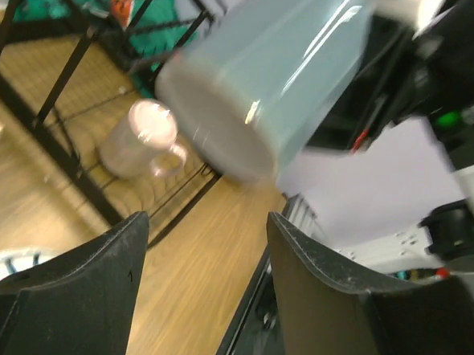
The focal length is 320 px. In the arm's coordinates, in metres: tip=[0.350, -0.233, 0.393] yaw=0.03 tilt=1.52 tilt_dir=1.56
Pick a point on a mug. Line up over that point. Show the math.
Mug: pixel (144, 134)
Spot straight below the gripper: (25, 332)
Error right in the image ~ 0.047 m
Error up in the image ~ 0.253 m
Image right, in the arm's axes = (cos(yaw), sin(yaw)) = (cos(0.03), sin(0.03)) = (1.000, 0.030)
Image up, in the arm's axes = (-sin(yaw), cos(yaw)) = (-0.030, 1.000)
Move = error right * image right + error up * image up = 0.047 * (1.000, 0.030) + 0.253 * (-0.030, 1.000) = (0.039, 0.254) m
Goal = tip + move = (0.350, -0.233) + (0.039, 0.254) = (0.389, 0.021) m
Length of the move = sqrt(0.039**2 + 0.254**2) = 0.257 m
Lined up before the move (within 0.02 m)? 0.257 >= 0.02, so no
